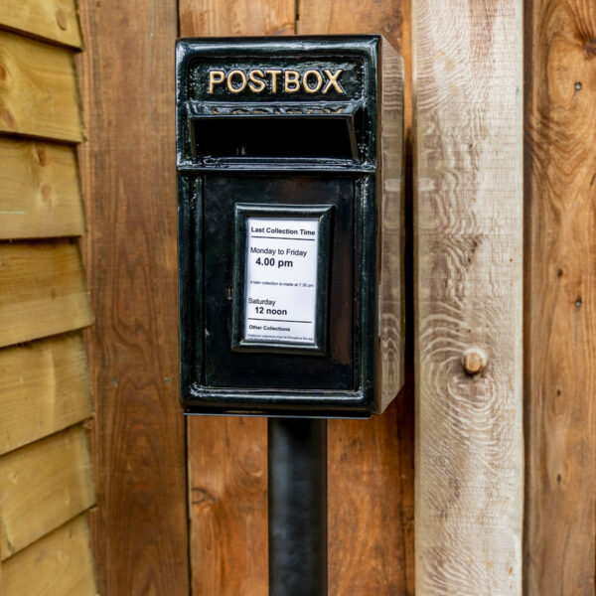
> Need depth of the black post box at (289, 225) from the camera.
Somewhere near 58.7 in.
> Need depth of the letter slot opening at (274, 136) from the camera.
Somewhere near 58.4 in.
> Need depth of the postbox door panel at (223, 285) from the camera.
Somewhere near 59.5 in.
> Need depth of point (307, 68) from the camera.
Somewhere near 57.9 in.
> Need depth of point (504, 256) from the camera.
Somewhere near 67.5 in.
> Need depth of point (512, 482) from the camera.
Somewhere near 68.1 in.
